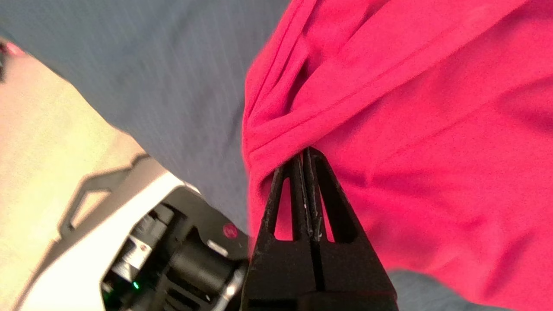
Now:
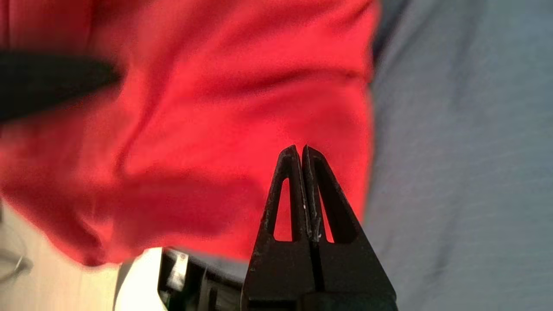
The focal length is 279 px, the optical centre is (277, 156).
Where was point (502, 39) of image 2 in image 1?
out of view
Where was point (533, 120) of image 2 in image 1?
out of view
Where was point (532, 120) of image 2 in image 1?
out of view
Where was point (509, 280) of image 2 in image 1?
out of view
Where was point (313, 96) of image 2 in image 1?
out of view
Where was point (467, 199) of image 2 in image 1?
out of view
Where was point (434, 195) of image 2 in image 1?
out of view
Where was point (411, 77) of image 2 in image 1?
out of view
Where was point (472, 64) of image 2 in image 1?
out of view
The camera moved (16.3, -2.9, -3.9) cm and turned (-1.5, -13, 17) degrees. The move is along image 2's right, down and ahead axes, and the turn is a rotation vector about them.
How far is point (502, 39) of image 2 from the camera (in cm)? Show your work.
In image 1: out of view, so can't triangulate
Depth ≈ 12.6 cm
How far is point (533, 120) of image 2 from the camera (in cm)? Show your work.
In image 1: out of view, so can't triangulate
Depth ≈ 13.0 cm
